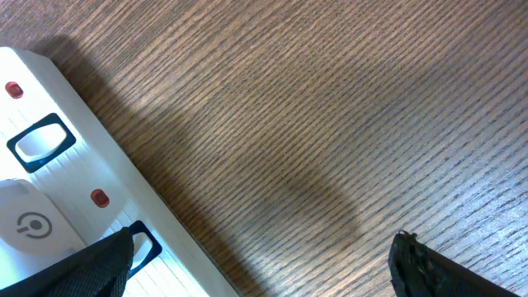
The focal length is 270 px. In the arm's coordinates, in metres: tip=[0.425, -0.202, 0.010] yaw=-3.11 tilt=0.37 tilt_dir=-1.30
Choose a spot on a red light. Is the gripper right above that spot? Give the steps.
Red light: at (13, 89)
Spot straight below the gripper: (265, 225)
Error right in the image ≈ -0.096 m
Error up in the image ≈ 0.056 m
Image right, in the arm's axes = (cos(yaw), sin(yaw)) = (cos(-3.11), sin(-3.11)) = (-1.000, -0.032)
Image up, in the arm's axes = (-sin(yaw), cos(yaw)) = (0.032, -1.000)
Move = error right × image right + error up × image up = -0.096 × (-1.000, -0.032) + 0.056 × (0.032, -1.000) = (0.098, -0.053) m
Target = tip + move = (0.425, -0.202) + (0.098, -0.053) = (0.523, -0.255) m
Length of the move = √(0.098² + (-0.053)²) = 0.111 m
Lined up (within 0.02 m)? 0.111 ≥ 0.02, so no
